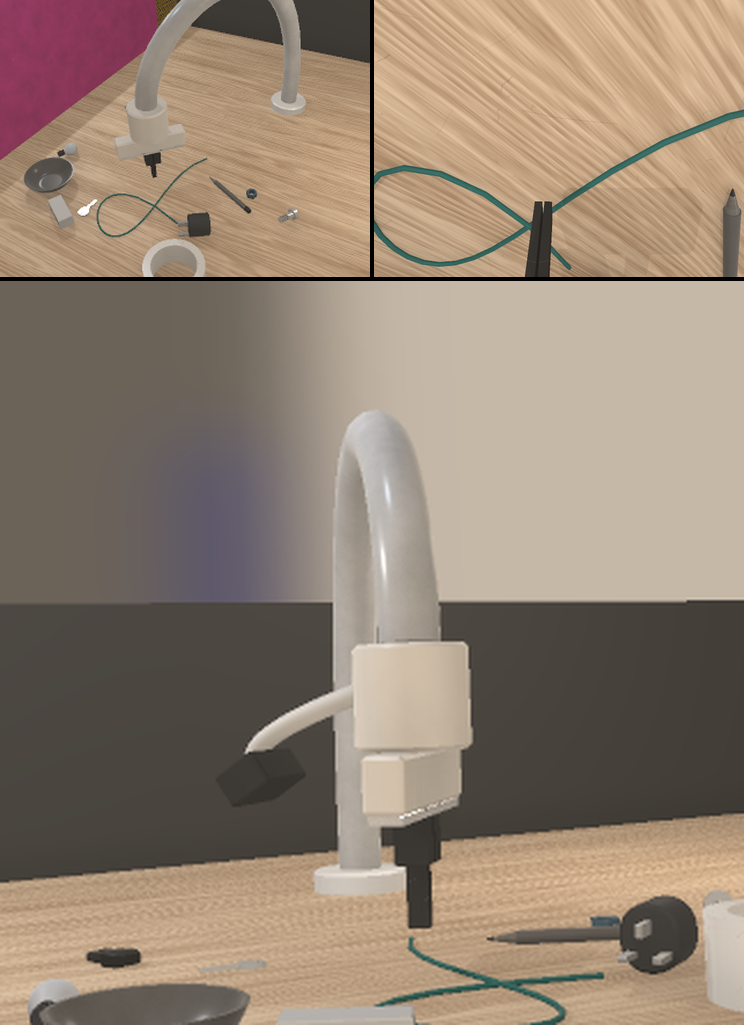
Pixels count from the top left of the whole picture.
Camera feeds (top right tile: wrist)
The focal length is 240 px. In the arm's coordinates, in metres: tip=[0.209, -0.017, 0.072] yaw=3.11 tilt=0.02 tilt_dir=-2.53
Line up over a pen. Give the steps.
Pen: pixel (731, 236)
Spot straight below the gripper: (546, 168)
Error right in the image ≈ 0.130 m
Error up in the image ≈ -0.055 m
Image right, in the arm's axes = (cos(yaw), sin(yaw)) = (cos(3.11), sin(3.11)) = (-1.000, 0.032)
Image up, in the arm's axes = (-sin(yaw), cos(yaw)) = (-0.032, -1.000)
Move = error right × image right + error up × image up = 0.130 × (-1.000, 0.032) + (-0.055) × (-0.032, -1.000) = (-0.128, 0.059) m
Target = tip + move = (0.209, -0.017) + (-0.128, 0.059) = (0.081, 0.042) m
Length of the move = √((-0.128)² + 0.059²) = 0.141 m
Lined up to begin with (within 0.02 m)? 0.141 ≥ 0.02, so no
